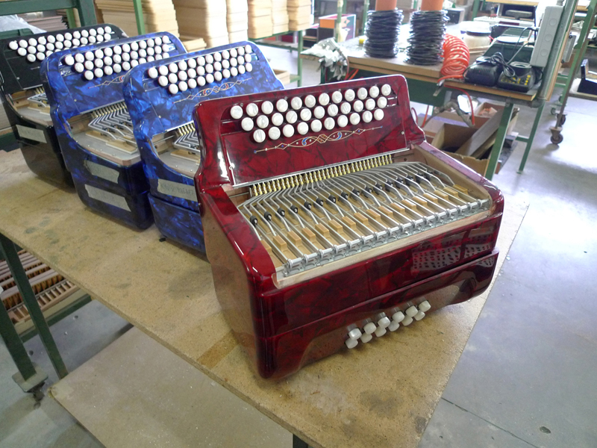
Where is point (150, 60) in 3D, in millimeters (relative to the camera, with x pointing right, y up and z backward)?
(-552, 610, -1570)

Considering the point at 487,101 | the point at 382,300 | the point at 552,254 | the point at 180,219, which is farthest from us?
the point at 487,101

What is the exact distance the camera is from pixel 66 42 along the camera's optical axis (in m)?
1.64

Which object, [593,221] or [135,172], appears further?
[593,221]

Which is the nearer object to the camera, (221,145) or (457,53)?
(221,145)

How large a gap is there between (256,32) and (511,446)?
10.7 feet

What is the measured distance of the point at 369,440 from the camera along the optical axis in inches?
32.1

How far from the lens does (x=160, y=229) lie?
1.34 meters

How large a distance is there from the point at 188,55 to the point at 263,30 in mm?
2418

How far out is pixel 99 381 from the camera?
5.82ft

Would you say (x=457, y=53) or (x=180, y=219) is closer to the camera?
(x=180, y=219)

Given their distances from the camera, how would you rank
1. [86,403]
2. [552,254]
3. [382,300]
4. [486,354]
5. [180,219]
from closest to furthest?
[382,300] < [180,219] < [86,403] < [486,354] < [552,254]

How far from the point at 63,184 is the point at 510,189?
3075 millimetres

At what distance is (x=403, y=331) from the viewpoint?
106 centimetres

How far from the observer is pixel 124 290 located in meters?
1.17

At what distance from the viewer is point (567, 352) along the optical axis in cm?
203

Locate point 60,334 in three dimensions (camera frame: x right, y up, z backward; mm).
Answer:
(-1235, -570, -2184)

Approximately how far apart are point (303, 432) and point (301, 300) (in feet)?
0.88

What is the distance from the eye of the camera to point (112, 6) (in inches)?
110

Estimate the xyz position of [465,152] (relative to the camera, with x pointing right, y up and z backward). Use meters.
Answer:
(1.05, 0.45, -2.66)

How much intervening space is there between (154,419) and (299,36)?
363 centimetres

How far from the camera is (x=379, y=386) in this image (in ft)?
3.02

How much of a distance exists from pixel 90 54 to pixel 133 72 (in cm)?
32
